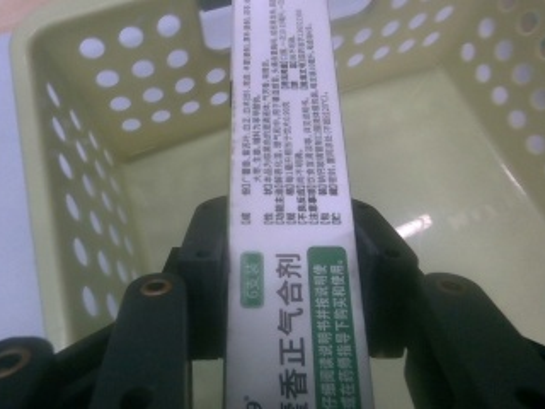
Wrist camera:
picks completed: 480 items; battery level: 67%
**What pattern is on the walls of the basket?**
Rows of rounded holes

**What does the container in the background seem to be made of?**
It seems to be made of plastic.

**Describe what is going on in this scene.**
A black gripper is holding a long white box with Chinese writing and green labels. Behind it is an empty-looking pale yellow-green basket with holes in its sides.

**Which is nearer in depth, the basket at pixel (x=80, y=162) or the point at (x=298, y=96)?**
The point at (x=298, y=96).

**What's the as-the-crow-flies distance from the medicine box at pixel (x=290, y=171) to the basket at pixel (x=80, y=162)?**
Around 3.6 inches.

**What's the distance to the medicine box at pixel (x=290, y=171) from the camera position?**
Around 3.5 inches.

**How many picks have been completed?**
480 items have been picked.

